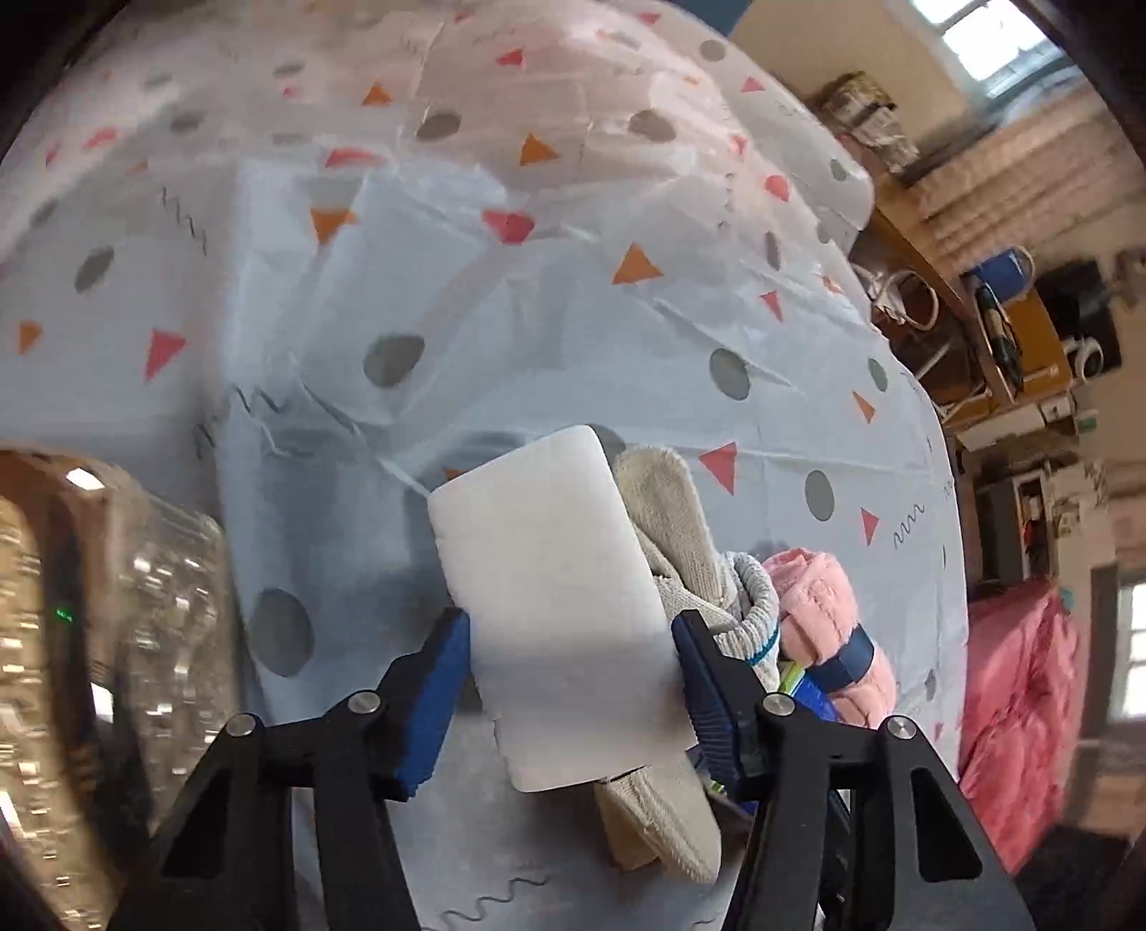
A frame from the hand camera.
Input: Turn the picture upside down. Is the white foam block @ (x=554, y=609) now to the left or right of the pink towel roll @ (x=824, y=609)?
[1] right
[2] left
Output: 1
Input: Discarding the one that sits lower in the picture, which of the pink towel roll @ (x=824, y=609) or the cream cloth roll @ (x=660, y=824) is kept?
[1] the pink towel roll
[2] the cream cloth roll
Output: 1
